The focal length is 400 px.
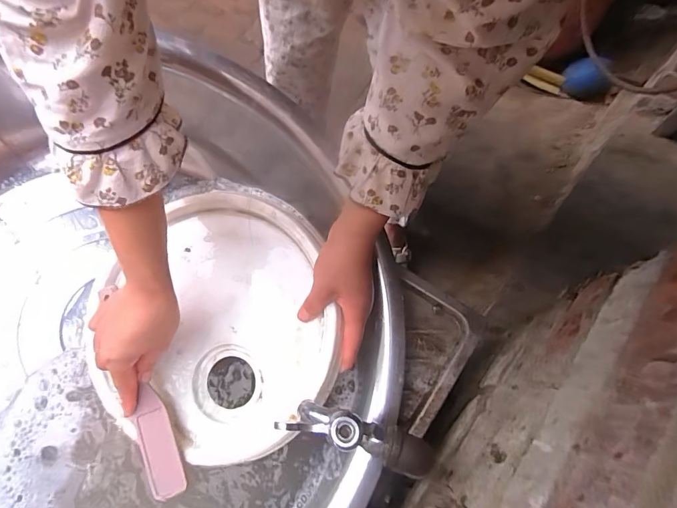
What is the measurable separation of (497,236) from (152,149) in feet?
3.106

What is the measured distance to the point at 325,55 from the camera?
2.193ft

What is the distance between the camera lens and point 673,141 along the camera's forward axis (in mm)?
1074

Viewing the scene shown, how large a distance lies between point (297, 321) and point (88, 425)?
25.4 cm

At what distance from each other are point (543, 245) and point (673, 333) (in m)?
0.815

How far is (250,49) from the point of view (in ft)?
5.057

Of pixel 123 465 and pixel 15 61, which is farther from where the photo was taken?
pixel 123 465

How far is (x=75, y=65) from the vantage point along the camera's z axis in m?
0.243

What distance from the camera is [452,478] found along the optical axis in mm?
383

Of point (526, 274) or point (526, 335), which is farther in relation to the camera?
point (526, 274)

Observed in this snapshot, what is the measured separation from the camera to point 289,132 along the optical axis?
1.473ft

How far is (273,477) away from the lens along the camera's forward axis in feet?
1.374

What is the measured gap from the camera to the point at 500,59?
12.40 inches

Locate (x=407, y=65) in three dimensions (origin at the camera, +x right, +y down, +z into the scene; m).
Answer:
(0.054, -0.152, 0.329)

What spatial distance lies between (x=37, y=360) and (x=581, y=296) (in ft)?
1.942

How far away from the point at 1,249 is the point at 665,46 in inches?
66.50

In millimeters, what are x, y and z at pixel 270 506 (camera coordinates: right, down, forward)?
(-72, 262, 409)

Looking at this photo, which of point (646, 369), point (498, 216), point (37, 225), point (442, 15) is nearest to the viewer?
point (646, 369)

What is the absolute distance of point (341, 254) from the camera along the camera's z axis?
15.56 inches

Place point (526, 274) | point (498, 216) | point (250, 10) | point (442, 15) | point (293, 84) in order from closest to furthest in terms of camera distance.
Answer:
point (442, 15) → point (293, 84) → point (526, 274) → point (498, 216) → point (250, 10)

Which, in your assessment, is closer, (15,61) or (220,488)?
(15,61)

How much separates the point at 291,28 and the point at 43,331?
548 millimetres

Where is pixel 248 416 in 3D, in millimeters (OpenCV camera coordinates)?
(-102, 182, 439)
